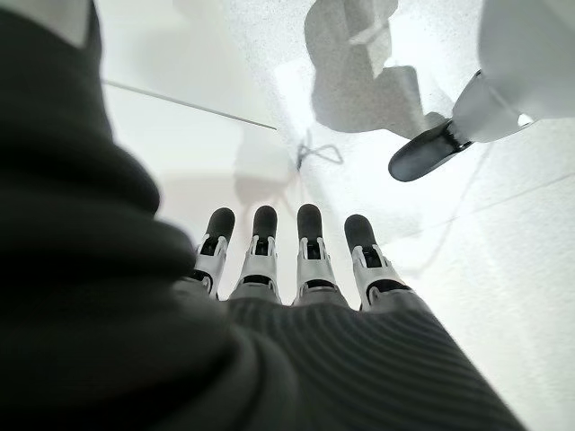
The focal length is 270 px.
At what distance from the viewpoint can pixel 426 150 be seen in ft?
1.50

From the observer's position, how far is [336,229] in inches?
22.40

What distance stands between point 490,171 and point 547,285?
0.760 ft

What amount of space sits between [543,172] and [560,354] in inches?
13.52

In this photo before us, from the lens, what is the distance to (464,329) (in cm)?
52.8

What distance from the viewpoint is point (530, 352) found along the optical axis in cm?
49.4

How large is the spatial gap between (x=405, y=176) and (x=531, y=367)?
0.45 metres

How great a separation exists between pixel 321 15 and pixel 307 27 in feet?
0.10

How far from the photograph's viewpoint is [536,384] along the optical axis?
0.50 metres

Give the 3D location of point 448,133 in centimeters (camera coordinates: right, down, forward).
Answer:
(30.0, -13.7, 43.0)

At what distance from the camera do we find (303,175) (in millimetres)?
568

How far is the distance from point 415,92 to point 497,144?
163 mm

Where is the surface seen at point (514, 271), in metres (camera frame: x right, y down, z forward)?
(0.455, 0.097, 0.477)

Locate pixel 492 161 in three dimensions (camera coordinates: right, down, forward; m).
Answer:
(0.396, -0.098, 0.456)

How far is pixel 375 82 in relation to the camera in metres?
0.49

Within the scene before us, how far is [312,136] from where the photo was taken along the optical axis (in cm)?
54.7

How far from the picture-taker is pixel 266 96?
0.56 meters

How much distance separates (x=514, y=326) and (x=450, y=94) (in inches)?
17.62
